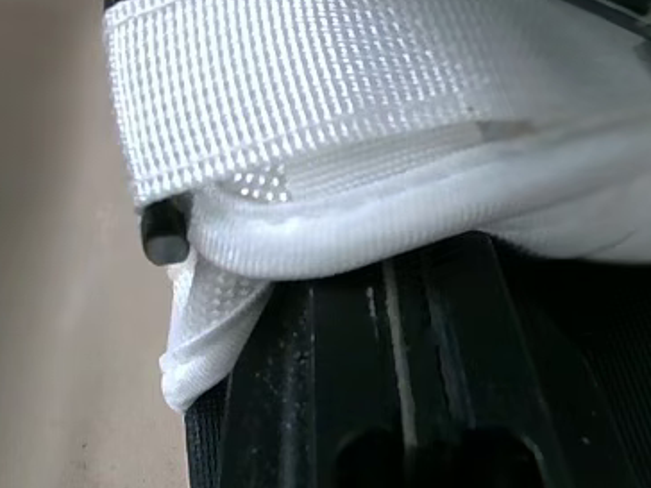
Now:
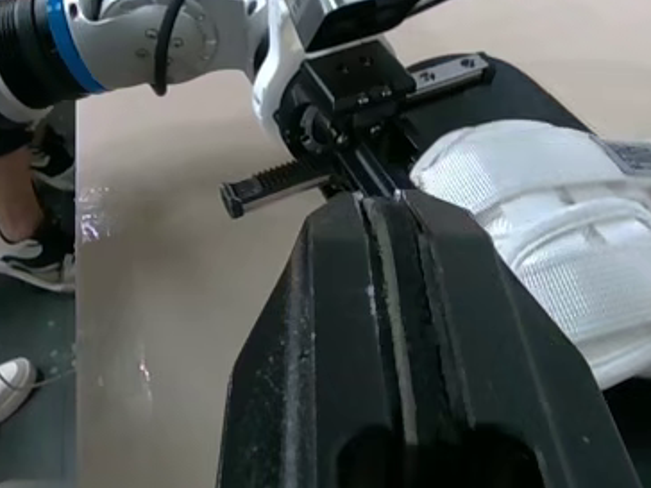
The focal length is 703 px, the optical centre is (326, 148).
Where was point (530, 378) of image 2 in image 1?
on the gripper
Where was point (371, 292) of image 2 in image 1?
on the gripper
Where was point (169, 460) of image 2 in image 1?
out of view
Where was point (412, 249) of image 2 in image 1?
on the gripper
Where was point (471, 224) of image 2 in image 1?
on the gripper
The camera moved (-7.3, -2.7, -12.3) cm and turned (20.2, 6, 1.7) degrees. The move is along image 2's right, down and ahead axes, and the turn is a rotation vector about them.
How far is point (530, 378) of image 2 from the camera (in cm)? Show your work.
Same point in image 1: it moves with the camera, so can't triangulate
Estimated depth: about 6.1 cm
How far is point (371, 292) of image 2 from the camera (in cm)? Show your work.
Same point in image 1: it moves with the camera, so can't triangulate
Estimated depth: about 6.8 cm
